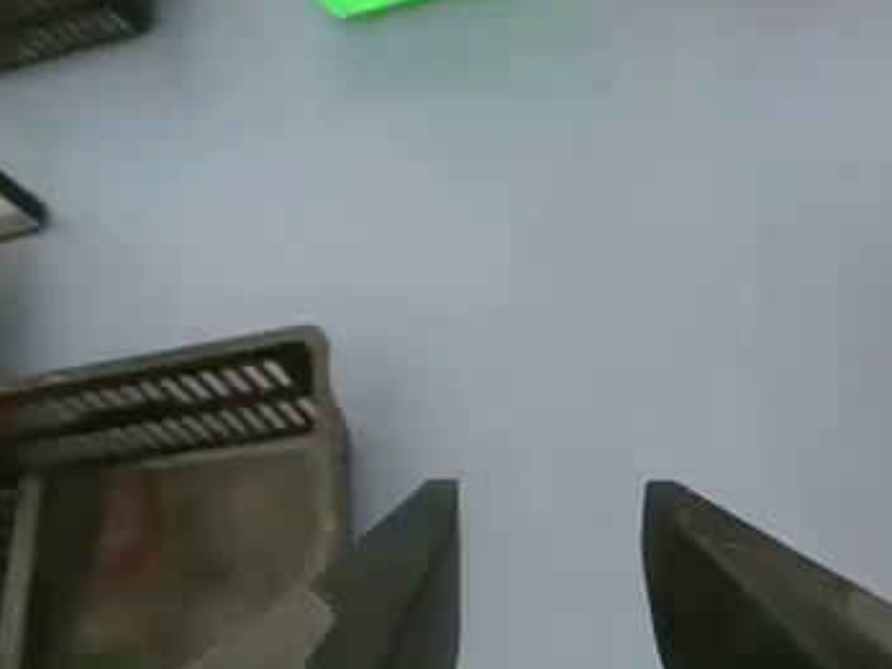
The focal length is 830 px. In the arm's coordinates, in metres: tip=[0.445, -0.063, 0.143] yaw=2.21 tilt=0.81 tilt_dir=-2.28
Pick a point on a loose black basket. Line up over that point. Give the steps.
Loose black basket: pixel (98, 519)
Spot straight below the gripper: (628, 661)
Offset right in the image ≈ -0.183 m
Offset up in the image ≈ 0.052 m
Image right, in the arm's axes = (cos(yaw), sin(yaw)) = (cos(2.21), sin(2.21)) = (-0.597, 0.803)
Image up, in the arm's axes = (-sin(yaw), cos(yaw)) = (-0.803, -0.597)
Move = offset right × image right + offset up × image up = -0.183 × (-0.597, 0.803) + 0.052 × (-0.803, -0.597) = (0.067, -0.178) m
Goal = tip + move = (0.445, -0.063) + (0.067, -0.178) = (0.512, -0.241) m
Distance to move = √(0.067² + (-0.178)²) = 0.190 m
Lined up to begin with (within 0.02 m)? 0.190 ≥ 0.02, so no
